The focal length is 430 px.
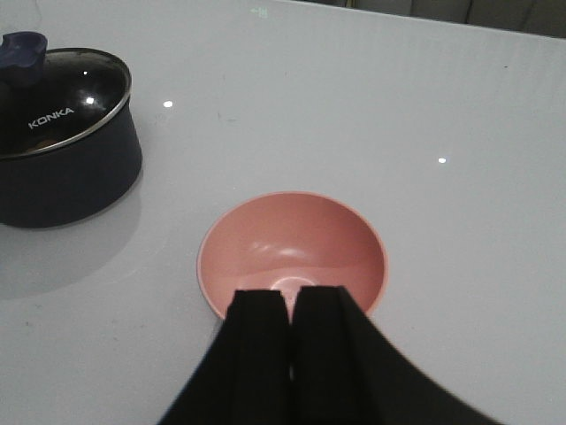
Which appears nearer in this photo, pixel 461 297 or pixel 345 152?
pixel 461 297

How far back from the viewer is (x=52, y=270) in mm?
390

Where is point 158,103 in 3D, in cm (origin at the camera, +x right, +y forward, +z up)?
(-16.9, 57.5, 13.2)

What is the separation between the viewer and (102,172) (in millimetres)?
415

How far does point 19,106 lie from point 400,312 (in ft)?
1.228

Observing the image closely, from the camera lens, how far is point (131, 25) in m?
0.748

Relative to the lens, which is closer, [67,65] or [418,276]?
[418,276]

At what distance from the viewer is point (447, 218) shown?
0.425m

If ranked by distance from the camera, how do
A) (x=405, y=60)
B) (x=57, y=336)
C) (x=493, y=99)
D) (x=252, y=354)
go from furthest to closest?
(x=405, y=60) > (x=493, y=99) > (x=57, y=336) > (x=252, y=354)

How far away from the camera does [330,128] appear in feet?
1.744

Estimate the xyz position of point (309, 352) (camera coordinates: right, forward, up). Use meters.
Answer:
(0.005, 0.090, -0.031)

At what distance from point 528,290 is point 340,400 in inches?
13.77

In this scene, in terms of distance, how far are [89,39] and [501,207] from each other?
0.660 m

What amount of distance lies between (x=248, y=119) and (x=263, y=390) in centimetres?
49.4

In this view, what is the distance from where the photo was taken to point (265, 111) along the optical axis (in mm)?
560

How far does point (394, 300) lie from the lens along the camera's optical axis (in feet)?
1.185

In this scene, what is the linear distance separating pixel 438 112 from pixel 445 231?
0.203m

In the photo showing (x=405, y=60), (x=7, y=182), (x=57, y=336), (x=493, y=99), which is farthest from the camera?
(x=405, y=60)

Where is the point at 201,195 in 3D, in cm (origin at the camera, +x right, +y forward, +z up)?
(-8.9, 45.2, 0.8)

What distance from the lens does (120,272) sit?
387 millimetres

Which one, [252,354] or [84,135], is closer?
[252,354]

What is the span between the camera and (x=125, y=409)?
0.306 meters

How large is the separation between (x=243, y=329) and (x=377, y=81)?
1.855 ft
